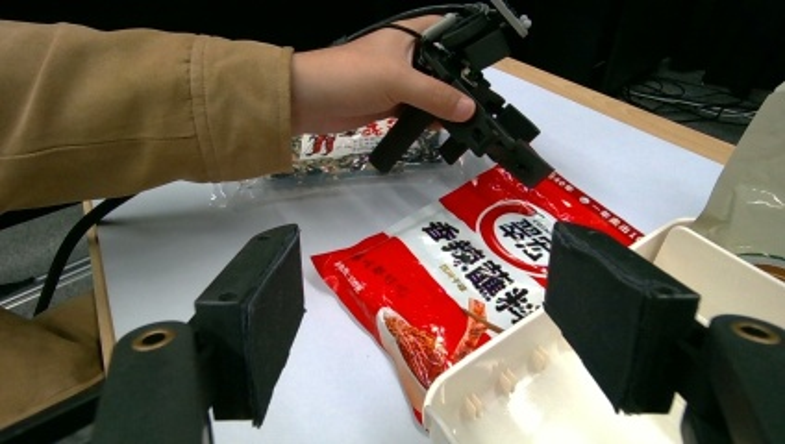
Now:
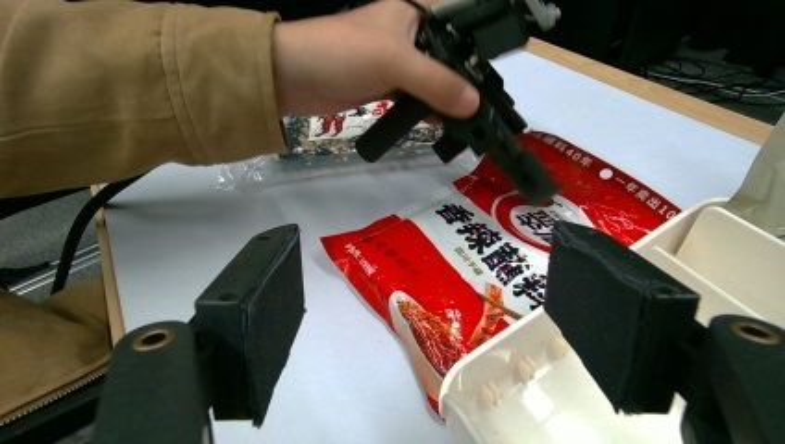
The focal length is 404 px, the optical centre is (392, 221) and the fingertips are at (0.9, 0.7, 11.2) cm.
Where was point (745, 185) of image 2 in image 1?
[709, 206]
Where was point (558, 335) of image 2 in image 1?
[538, 347]
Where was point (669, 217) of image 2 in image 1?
[639, 239]
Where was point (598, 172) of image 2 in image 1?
[578, 197]
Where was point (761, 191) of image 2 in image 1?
[723, 212]
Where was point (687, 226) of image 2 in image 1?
[657, 245]
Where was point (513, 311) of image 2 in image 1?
[496, 326]
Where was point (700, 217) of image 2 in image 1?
[669, 236]
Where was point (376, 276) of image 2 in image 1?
[365, 293]
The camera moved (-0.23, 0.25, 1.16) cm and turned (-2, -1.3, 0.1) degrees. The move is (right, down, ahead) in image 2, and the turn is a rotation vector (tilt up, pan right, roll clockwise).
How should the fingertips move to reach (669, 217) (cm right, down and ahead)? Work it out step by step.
In image 1: (639, 239)
Lens distortion: small, but the parallax is too slight for a reliable depth
Depth ~ 28.4 cm
Right of the camera ~ 19.7 cm
Down from the camera ~ -0.3 cm
Offset = (right, down, depth) - fingertips = (19.7, -0.3, 28.4) - (0.9, 0.7, 11.2) = (18.8, -1.0, 17.2) cm
Between the fingers? no
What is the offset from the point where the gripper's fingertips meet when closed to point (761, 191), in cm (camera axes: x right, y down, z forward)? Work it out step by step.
In image 1: (723, 212)
Lens distortion: small
With the camera's turn undone = (723, 212) rotated by (2, 1.3, -0.1) degrees = (739, 197)
Shift in x = 739 - 761 = -22 px
Pixels from centre = 739 - 392 = 347 px
Depth = (focal length * move right - pixels from centre * move ahead) / shift = (404 * (-0.23) - 347 * 1.16) / (-22) = (-92.92 - 402.52) / (-22) = -495.44 / (-22) = 22.5 cm
Right of the camera ~ 20.8 cm
Down from the camera ~ -1.7 cm
Offset = (right, down, depth) - fingertips = (20.8, -1.7, 22.5) - (0.9, 0.7, 11.2) = (19.9, -2.4, 11.3) cm
Between the fingers? no
